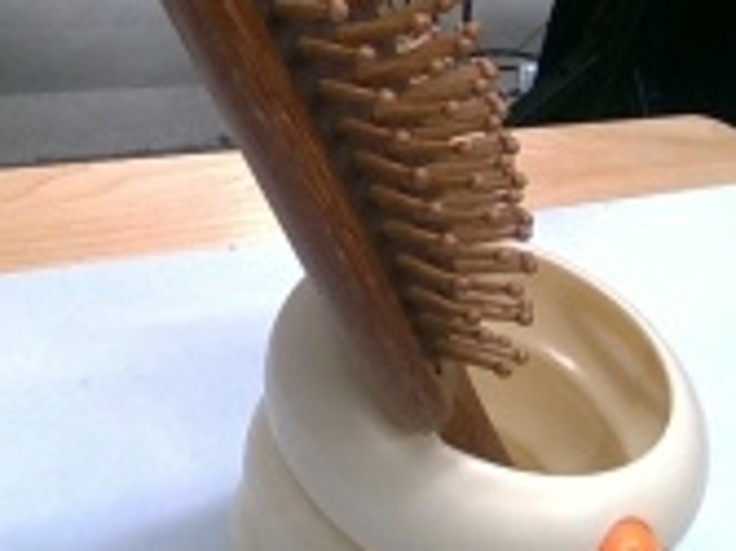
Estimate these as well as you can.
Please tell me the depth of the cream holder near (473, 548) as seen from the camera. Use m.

0.192

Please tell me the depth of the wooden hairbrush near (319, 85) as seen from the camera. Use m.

0.140

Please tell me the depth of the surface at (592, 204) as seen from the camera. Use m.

0.484

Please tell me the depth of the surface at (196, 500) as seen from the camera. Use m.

0.287

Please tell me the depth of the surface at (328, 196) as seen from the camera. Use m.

0.147

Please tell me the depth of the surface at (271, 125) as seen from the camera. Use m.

0.137

